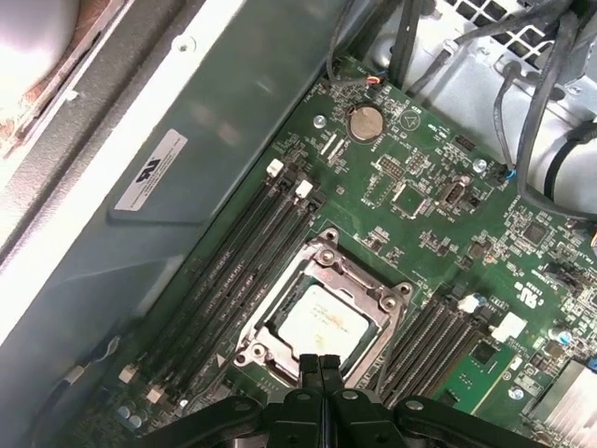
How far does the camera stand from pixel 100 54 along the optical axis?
0.252ft

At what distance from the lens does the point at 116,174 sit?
7.9 cm

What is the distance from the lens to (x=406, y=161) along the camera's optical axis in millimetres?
225

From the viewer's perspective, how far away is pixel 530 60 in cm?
22.4

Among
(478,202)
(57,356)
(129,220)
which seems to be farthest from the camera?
(478,202)

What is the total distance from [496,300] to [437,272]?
40 mm

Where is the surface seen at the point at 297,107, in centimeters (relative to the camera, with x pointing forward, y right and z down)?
(22.6, 0.1, -7.4)

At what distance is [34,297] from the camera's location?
0.080 metres

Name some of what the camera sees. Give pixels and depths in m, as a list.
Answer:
- cpu cover (363, 274): 0.221 m
- round coin battery (366, 122): 0.219 m

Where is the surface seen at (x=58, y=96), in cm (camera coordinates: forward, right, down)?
(25.2, -16.4, -9.0)

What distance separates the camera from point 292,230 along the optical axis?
0.223 m

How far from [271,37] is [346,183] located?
0.109 meters

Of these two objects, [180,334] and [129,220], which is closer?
[129,220]

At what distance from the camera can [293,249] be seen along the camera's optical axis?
8.92 inches

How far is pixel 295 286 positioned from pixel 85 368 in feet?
0.397

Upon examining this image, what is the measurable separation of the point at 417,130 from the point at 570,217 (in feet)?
0.339

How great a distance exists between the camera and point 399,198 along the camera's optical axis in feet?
0.740

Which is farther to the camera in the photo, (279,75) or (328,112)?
(328,112)
